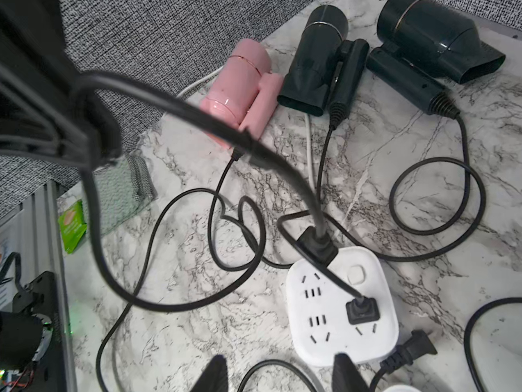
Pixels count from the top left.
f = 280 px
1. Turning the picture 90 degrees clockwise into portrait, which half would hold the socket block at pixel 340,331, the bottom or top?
Bottom.
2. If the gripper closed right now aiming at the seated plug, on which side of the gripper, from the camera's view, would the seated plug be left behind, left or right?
Right.
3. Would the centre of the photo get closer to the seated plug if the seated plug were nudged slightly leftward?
Yes.
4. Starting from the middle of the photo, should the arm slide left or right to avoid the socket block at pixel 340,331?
Left.
